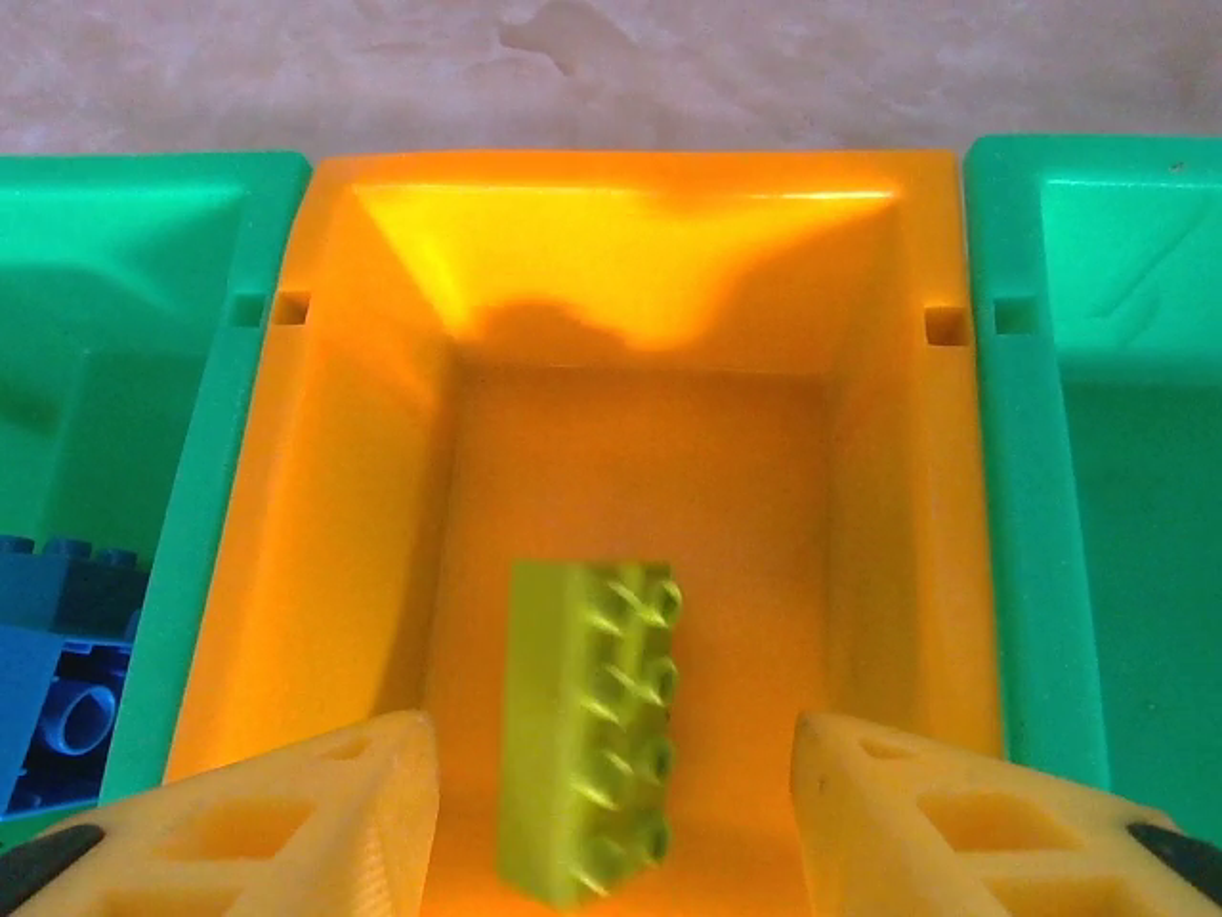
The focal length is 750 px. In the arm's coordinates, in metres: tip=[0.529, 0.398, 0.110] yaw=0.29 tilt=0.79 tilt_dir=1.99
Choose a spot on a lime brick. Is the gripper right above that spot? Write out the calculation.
Lime brick: at (585, 726)
Going straight down, the gripper lands at: (649, 740)
Error right in the picture ≈ -0.011 m
Error up in the picture ≈ 0.003 m
Picture right, in the arm's axes = (cos(yaw), sin(yaw)) = (cos(0.29), sin(0.29)) = (0.958, 0.286)
Picture up, in the arm's axes = (-sin(yaw), cos(yaw)) = (-0.286, 0.958)
Move = error right × picture right + error up × picture up = -0.011 × (0.958, 0.286) + 0.003 × (-0.286, 0.958) = (-0.011, 0.000) m
New position = tip + move = (0.529, 0.398) + (-0.011, 0.000) = (0.518, 0.398) m
Length of the move = √((-0.011)² + 0.000²) = 0.011 m
Lined up (within 0.02 m)? 0.011 < 0.02, so yes
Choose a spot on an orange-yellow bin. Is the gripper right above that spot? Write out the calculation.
Orange-yellow bin: at (344, 381)
Going straight down, the gripper lands at: (649, 740)
Error right in the picture ≈ -0.054 m
Error up in the picture ≈ 0.065 m
Picture right, in the arm's axes = (cos(yaw), sin(yaw)) = (cos(0.29), sin(0.29)) = (0.958, 0.286)
Picture up, in the arm's axes = (-sin(yaw), cos(yaw)) = (-0.286, 0.958)
Move = error right × picture right + error up × picture up = -0.054 × (0.958, 0.286) + 0.065 × (-0.286, 0.958) = (-0.070, 0.047) m
New position = tip + move = (0.529, 0.398) + (-0.070, 0.047) = (0.459, 0.445) m
Length of the move = √((-0.070)² + 0.047²) = 0.084 m
Lined up (within 0.02 m)? 0.084 ≥ 0.02, so no
